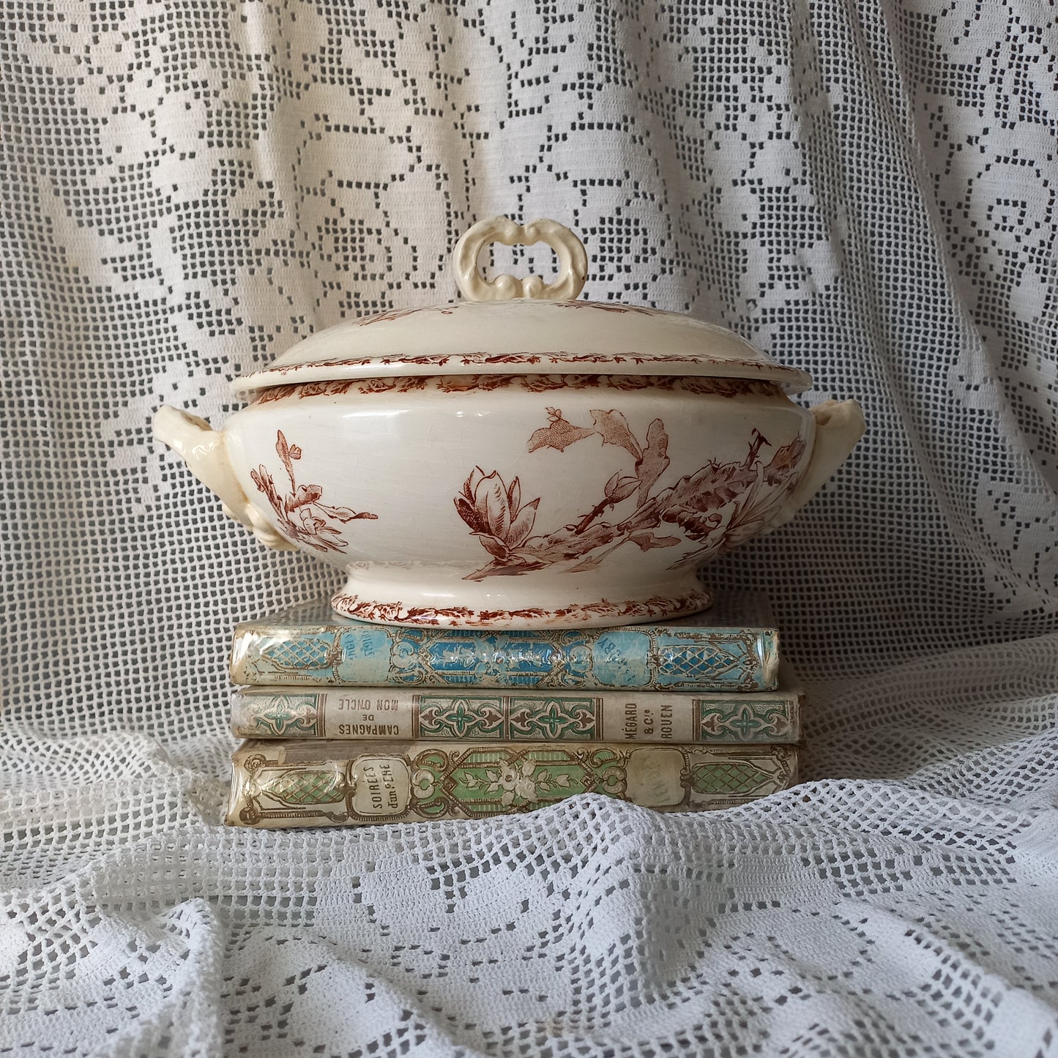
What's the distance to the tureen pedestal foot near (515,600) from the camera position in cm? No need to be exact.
Looks like 57 centimeters.

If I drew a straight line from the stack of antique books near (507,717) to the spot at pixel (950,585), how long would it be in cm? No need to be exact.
I'd say 30 centimeters.

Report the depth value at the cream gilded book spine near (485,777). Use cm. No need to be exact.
Around 56 centimeters.

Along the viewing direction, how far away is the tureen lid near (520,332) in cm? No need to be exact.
Somewhere near 55 centimeters.

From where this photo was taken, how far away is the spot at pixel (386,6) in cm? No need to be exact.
It's roughly 72 centimeters from the lens.

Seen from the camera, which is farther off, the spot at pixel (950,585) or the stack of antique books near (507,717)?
The spot at pixel (950,585) is more distant.

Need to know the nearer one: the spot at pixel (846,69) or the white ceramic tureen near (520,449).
The white ceramic tureen near (520,449) sits closer.

